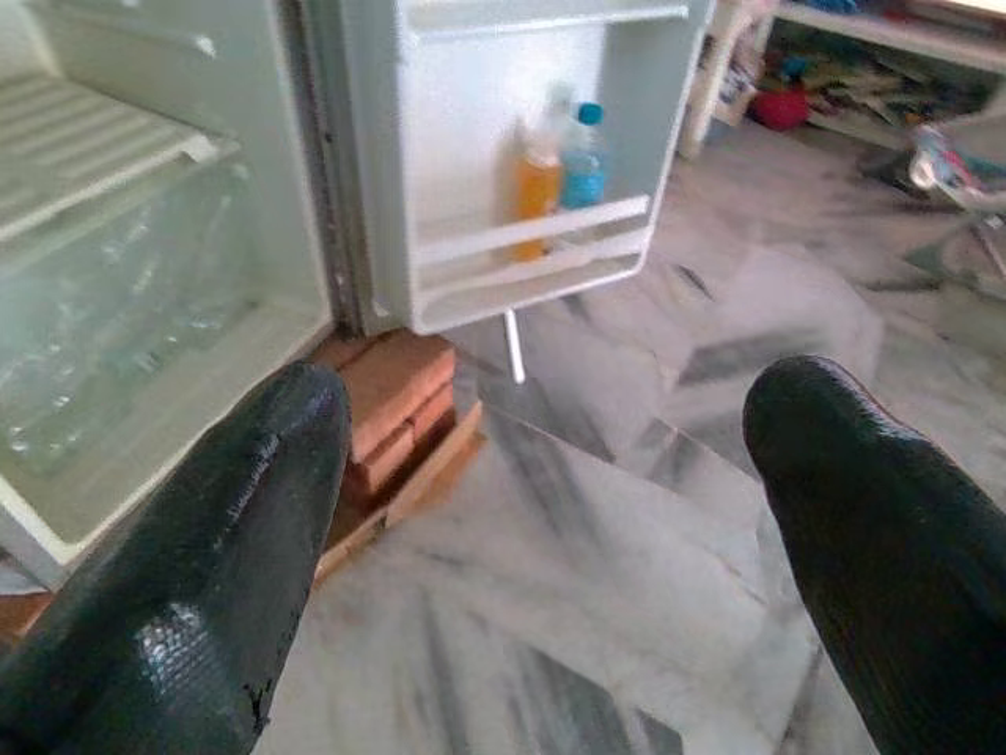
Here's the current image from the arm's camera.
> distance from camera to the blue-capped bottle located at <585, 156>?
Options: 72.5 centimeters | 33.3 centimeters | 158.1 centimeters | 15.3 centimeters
72.5 centimeters
